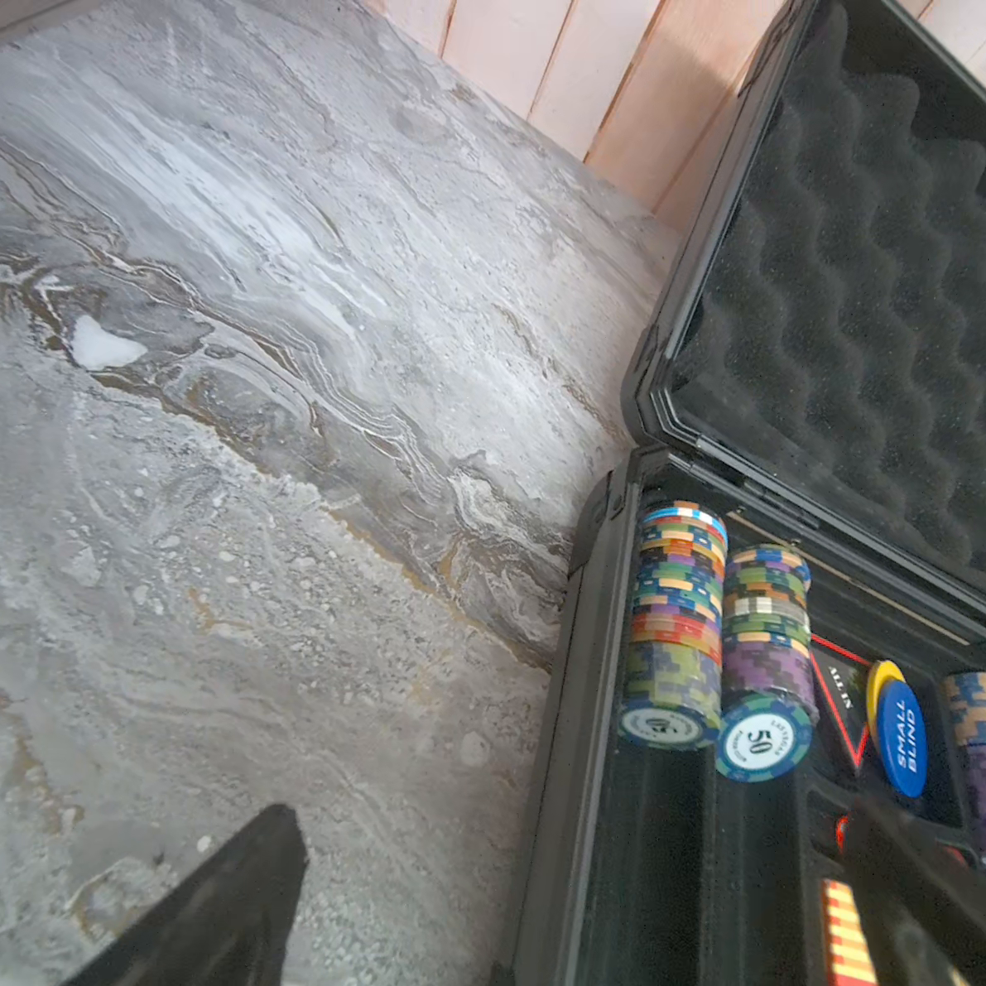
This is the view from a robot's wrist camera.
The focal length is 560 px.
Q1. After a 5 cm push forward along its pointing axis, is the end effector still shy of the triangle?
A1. yes

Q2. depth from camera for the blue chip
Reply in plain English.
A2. It's 20.7 cm away.

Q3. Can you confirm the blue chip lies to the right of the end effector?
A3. yes

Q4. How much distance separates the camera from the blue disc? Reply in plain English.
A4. It's roughly 25.3 cm from the lens.

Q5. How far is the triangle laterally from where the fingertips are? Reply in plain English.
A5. Close to 12.2 cm to the right.

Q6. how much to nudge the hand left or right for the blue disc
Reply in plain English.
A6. I'd say 14.8 cm to the right.

